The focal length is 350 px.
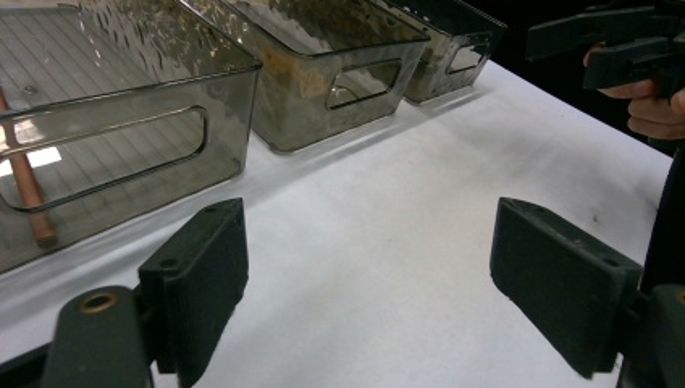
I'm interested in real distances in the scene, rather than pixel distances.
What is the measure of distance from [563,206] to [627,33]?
0.14m

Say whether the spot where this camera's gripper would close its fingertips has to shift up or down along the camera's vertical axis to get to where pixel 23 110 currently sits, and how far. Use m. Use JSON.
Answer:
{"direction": "up", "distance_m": 0.035}

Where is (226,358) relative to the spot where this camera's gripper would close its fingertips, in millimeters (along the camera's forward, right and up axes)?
(37, -59, -63)

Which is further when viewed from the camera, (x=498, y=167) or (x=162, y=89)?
(x=498, y=167)

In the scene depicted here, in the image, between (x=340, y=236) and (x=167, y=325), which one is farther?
(x=340, y=236)

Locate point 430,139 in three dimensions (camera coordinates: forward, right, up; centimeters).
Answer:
(33.1, 8.3, 5.2)

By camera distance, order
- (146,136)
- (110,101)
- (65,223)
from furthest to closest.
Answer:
(146,136) > (65,223) > (110,101)

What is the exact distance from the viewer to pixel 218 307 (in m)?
0.08

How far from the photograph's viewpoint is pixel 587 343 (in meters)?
0.07

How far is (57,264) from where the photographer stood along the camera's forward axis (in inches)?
6.18

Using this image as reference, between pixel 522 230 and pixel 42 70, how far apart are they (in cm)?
31.5

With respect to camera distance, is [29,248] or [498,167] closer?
[29,248]

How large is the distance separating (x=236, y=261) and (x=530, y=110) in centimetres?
48.1

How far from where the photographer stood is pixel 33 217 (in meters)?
0.14

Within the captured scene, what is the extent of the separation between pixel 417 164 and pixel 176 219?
191 mm

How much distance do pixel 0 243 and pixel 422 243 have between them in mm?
211

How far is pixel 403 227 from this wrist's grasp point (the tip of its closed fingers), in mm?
129

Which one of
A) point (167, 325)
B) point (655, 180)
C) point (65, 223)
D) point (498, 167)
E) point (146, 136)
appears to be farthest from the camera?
point (655, 180)

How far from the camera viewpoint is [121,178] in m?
0.16

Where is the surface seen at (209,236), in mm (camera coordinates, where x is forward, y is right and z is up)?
(75, -29, -9)

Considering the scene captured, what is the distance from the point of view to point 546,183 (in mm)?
335

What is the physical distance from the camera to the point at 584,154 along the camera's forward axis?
40.9cm

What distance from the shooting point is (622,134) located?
0.50 m

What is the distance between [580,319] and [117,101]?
6.39 inches

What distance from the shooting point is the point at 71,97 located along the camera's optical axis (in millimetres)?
233

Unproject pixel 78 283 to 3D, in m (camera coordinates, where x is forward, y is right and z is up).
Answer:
(0.154, -0.117, -0.040)

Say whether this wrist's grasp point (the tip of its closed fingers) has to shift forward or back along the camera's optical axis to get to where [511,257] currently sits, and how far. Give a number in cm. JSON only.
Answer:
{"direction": "back", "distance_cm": 2.2}
